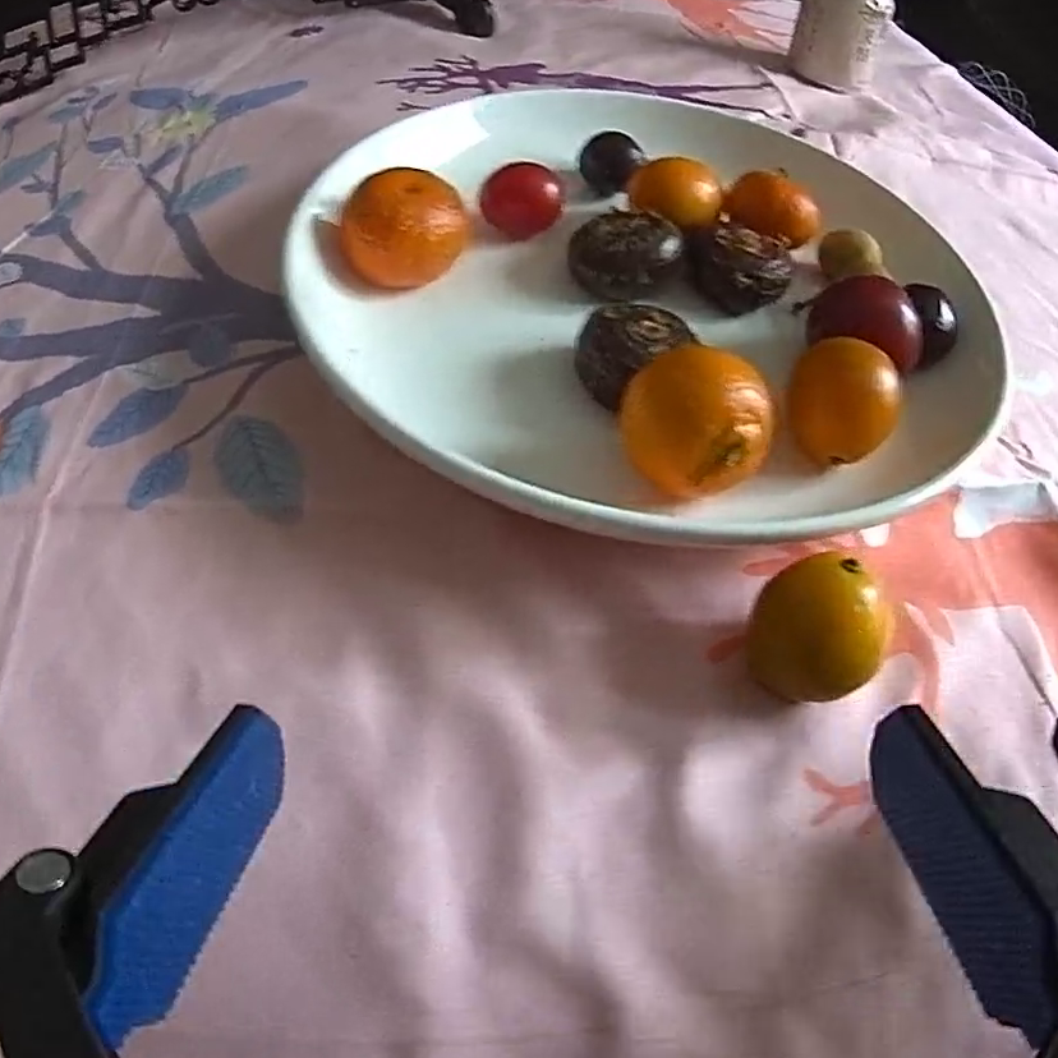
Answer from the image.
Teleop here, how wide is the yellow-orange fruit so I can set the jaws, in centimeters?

Something like 3.8 centimeters.

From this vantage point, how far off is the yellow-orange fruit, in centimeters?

I'd say 17.6 centimeters.

